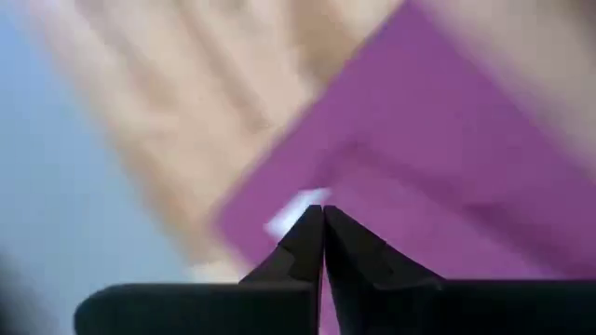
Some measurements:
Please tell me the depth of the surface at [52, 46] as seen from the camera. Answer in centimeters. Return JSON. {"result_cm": 27.5}
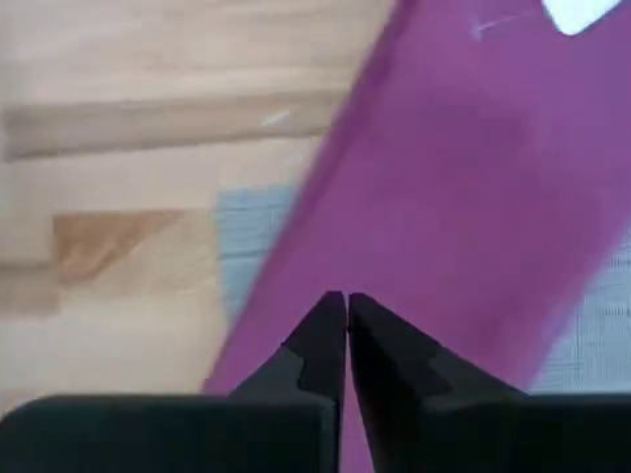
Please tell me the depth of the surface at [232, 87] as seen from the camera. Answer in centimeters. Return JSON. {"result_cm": 16.5}
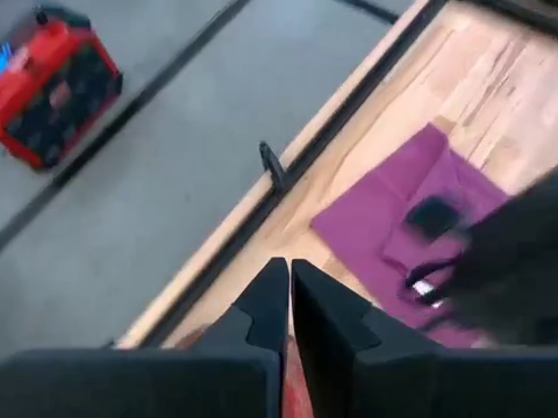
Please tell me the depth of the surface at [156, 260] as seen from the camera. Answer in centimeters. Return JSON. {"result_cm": 133.1}
